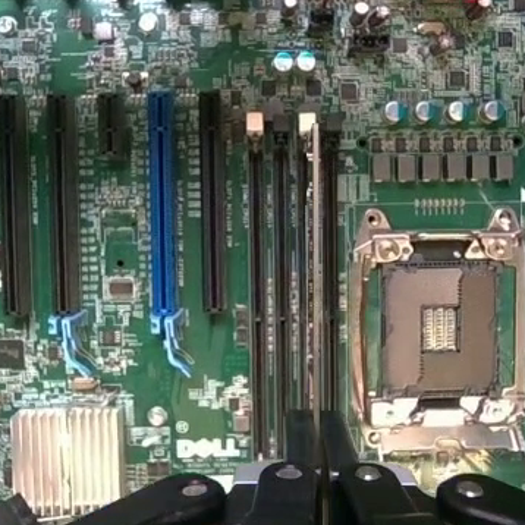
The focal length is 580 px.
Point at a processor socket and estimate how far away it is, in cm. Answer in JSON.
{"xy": [440, 323], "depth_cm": 24.7}
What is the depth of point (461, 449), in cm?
25.0
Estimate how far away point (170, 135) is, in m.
0.235
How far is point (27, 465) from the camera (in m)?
0.239
